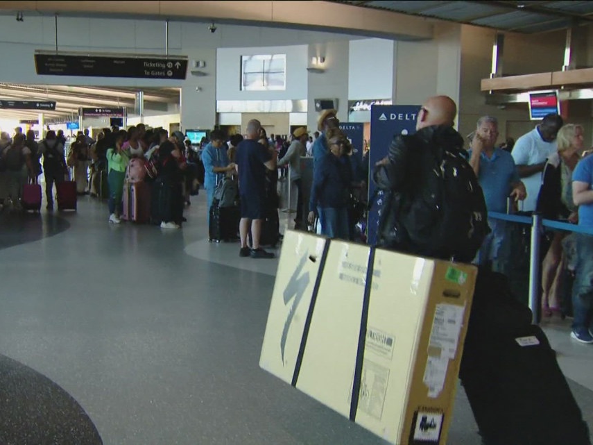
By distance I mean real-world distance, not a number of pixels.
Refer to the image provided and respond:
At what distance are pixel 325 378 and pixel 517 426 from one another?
85 centimetres

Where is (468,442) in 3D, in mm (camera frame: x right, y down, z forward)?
(846, 1083, 3492)

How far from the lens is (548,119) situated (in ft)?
20.7

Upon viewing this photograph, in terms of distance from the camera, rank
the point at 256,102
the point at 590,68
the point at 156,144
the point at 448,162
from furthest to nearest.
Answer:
1. the point at 256,102
2. the point at 590,68
3. the point at 156,144
4. the point at 448,162

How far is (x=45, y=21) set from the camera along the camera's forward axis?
25.9m

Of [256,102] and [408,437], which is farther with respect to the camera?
[256,102]

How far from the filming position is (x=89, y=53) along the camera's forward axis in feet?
57.7

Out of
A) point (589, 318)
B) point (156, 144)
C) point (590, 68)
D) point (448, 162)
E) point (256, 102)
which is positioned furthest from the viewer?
point (256, 102)

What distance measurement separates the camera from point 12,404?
12.4 ft

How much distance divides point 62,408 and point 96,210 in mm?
11184

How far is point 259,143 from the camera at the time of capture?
850 centimetres

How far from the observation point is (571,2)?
12890 mm

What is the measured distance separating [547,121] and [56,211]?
10.6 metres

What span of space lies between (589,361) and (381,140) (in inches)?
127

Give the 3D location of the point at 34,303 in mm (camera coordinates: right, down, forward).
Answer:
(-2333, 723, 6117)

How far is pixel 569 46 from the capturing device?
15.8 m

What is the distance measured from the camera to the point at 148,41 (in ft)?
88.4

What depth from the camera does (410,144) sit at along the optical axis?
10.6 ft

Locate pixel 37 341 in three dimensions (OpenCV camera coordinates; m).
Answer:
(-1.87, 0.86, 4.96)

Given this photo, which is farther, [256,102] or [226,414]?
[256,102]

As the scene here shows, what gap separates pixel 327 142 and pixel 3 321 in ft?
13.1

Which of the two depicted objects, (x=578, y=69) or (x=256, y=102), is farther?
(x=256, y=102)

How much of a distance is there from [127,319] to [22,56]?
77.1ft
